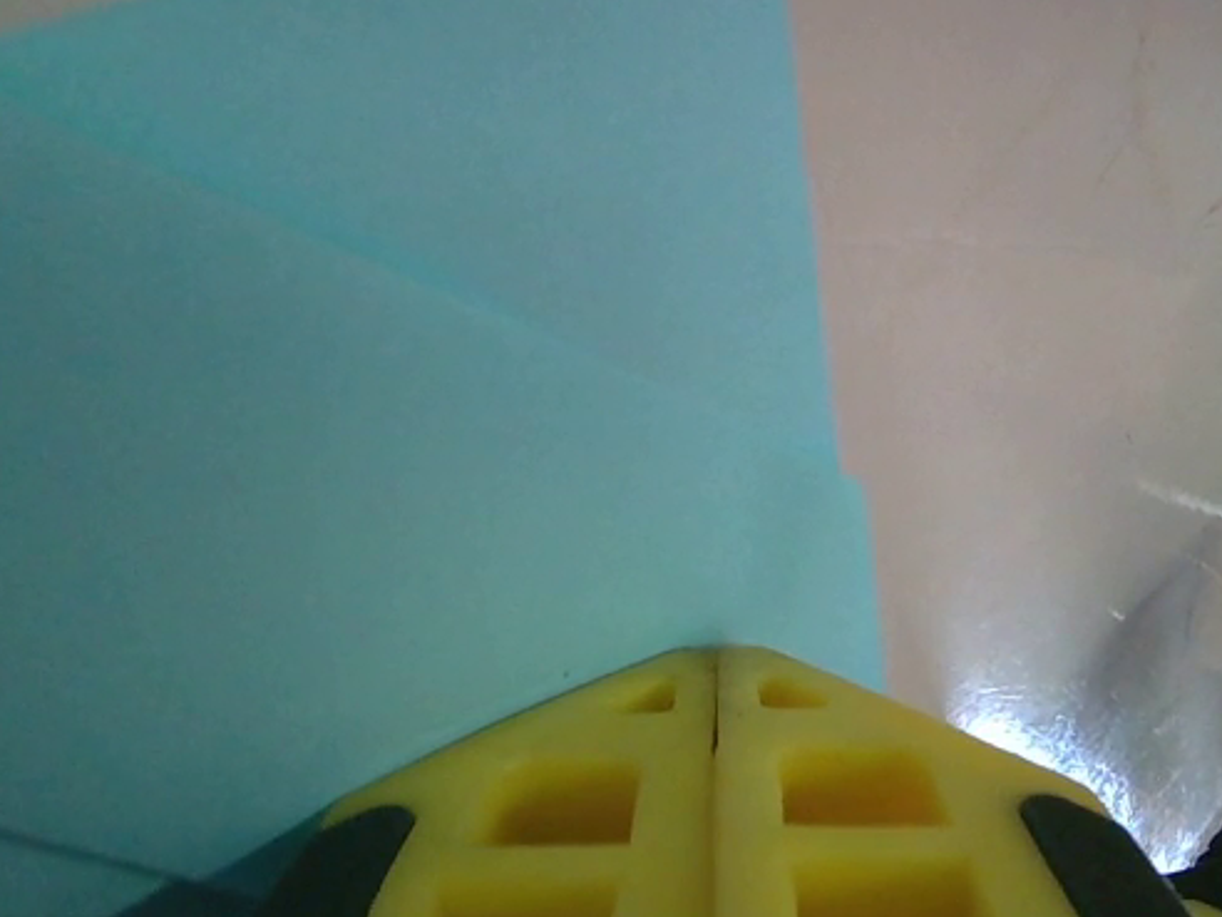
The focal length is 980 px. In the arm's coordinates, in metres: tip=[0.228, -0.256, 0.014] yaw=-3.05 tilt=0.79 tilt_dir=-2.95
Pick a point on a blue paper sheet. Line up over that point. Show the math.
Blue paper sheet: pixel (264, 515)
Where the gripper would land: (703, 689)
Error right in the picture: about -0.036 m
Error up in the picture: about 0.035 m
Picture right, in the arm's axes = (cos(yaw), sin(yaw)) = (cos(-3.05), sin(-3.05)) = (-0.996, -0.091)
Picture up, in the arm's axes = (-sin(yaw), cos(yaw)) = (0.091, -0.996)
Move = error right * picture right + error up * picture up = -0.036 * (-0.996, -0.091) + 0.035 * (0.091, -0.996) = (0.039, -0.032) m
New position = tip + move = (0.228, -0.256) + (0.039, -0.032) = (0.267, -0.288) m
Length of the move = sqrt(0.039^2 + (-0.032)^2) = 0.050 m
Lined up to begin with (within 0.02 m)? 0.050 >= 0.02, so no
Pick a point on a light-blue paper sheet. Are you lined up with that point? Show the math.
Light-blue paper sheet: pixel (368, 386)
Where the gripper would land: (703, 689)
Error right in the picture: about -0.028 m
Error up in the picture: about 0.042 m
Picture right, in the arm's axes = (cos(yaw), sin(yaw)) = (cos(-3.05), sin(-3.05)) = (-0.996, -0.091)
Picture up, in the arm's axes = (-sin(yaw), cos(yaw)) = (0.091, -0.996)
Move = error right * picture right + error up * picture up = -0.028 * (-0.996, -0.091) + 0.042 * (0.091, -0.996) = (0.032, -0.039) m
New position = tip + move = (0.228, -0.256) + (0.032, -0.039) = (0.260, -0.295) m
Length of the move = sqrt(0.032^2 + (-0.039)^2) = 0.050 m
Lined up (within 0.02 m)? 0.050 >= 0.02, so no
